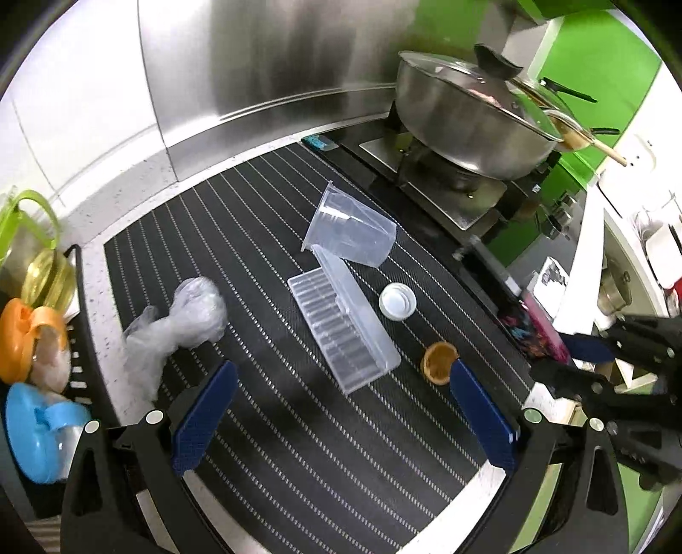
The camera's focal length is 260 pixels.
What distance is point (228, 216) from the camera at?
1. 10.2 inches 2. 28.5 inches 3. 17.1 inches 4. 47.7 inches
1. 10.2 inches
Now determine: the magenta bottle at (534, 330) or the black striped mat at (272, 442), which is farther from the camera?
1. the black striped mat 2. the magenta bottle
1. the black striped mat
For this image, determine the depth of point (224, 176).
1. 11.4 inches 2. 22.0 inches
1. 11.4 inches
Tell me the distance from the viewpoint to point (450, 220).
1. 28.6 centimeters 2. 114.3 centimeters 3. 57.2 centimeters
1. 28.6 centimeters
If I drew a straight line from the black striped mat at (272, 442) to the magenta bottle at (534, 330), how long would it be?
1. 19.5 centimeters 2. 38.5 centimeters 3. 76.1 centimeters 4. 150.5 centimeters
1. 19.5 centimeters
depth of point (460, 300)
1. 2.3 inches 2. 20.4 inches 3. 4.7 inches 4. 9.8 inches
4. 9.8 inches
